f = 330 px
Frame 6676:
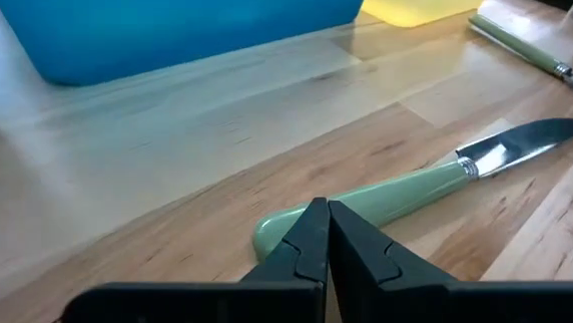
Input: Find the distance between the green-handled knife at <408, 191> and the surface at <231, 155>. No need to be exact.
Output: 3 inches
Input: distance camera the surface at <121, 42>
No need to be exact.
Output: 6 inches
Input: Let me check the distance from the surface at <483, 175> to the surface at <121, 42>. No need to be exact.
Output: 7 inches
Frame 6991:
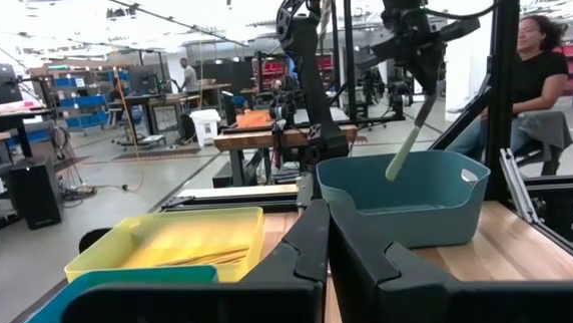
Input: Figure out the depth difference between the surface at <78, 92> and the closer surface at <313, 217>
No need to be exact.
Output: 221 inches
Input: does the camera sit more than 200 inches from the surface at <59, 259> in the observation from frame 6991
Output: No
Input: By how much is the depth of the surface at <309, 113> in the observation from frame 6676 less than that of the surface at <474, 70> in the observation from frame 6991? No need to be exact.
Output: 155 inches
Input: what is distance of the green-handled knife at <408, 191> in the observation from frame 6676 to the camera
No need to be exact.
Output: 5 inches
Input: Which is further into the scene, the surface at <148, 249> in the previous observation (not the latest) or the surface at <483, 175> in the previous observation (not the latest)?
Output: The surface at <483, 175> in the previous observation (not the latest)
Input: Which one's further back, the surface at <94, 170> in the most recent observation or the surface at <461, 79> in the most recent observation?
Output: The surface at <94, 170> in the most recent observation
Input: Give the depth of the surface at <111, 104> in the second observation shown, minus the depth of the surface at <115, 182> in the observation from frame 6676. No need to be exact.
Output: 222 inches
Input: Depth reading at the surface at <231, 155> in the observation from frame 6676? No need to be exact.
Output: 6 inches
